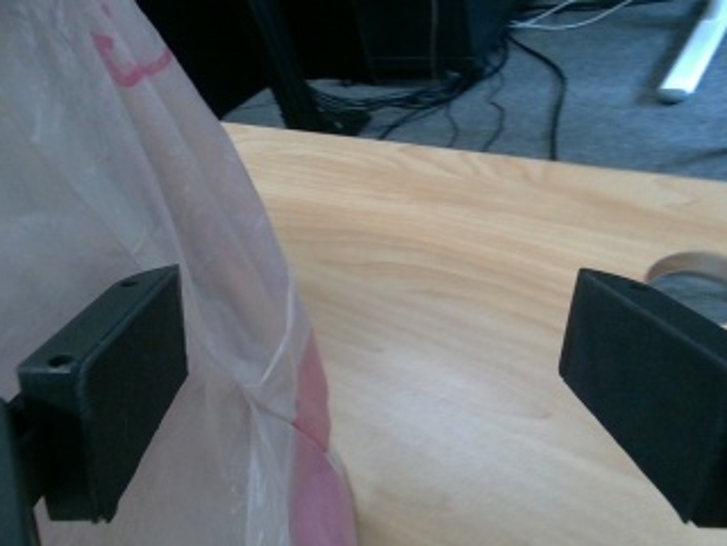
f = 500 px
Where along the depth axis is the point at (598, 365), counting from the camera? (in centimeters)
That's 9.1 centimeters.
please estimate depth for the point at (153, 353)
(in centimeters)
Estimated at 8.2 centimeters.
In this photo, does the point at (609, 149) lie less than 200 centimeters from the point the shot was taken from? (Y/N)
Y
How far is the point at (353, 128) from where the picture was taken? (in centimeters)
Looks like 161.5 centimeters.
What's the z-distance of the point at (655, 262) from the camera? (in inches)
It's roughly 11.6 inches from the lens.
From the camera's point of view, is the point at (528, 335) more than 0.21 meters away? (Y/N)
Y
